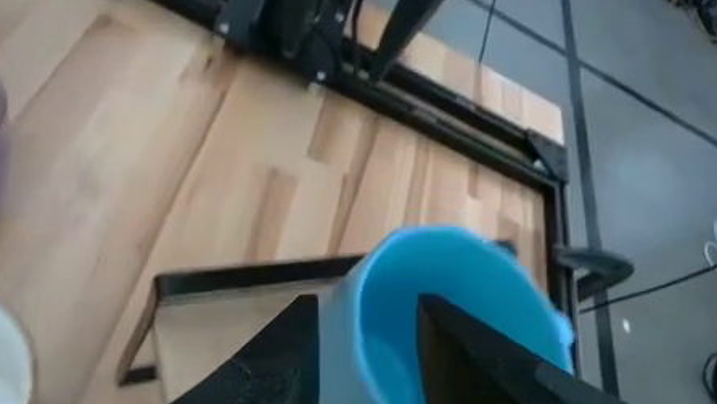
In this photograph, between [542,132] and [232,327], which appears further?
[542,132]

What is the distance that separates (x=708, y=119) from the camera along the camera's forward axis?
3.20m

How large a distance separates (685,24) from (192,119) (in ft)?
14.38

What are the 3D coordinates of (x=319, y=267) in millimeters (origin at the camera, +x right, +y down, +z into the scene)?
(-19, 32, 247)

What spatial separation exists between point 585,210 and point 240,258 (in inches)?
82.51

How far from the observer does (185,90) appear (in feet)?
1.61

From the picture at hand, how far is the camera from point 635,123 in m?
2.84

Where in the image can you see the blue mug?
[402, 298]

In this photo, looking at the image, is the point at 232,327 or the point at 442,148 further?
the point at 442,148

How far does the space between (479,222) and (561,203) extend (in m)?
0.12

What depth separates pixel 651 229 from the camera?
2.38 m

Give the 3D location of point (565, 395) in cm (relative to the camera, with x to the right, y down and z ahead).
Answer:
(2.6, 2.4, 6.5)

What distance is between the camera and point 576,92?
8.956 feet

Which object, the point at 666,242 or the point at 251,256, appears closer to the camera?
the point at 251,256

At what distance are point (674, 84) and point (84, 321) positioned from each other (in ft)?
12.06

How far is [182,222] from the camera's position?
419 millimetres

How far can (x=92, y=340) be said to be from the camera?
13.48 inches

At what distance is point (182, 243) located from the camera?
16.13 inches
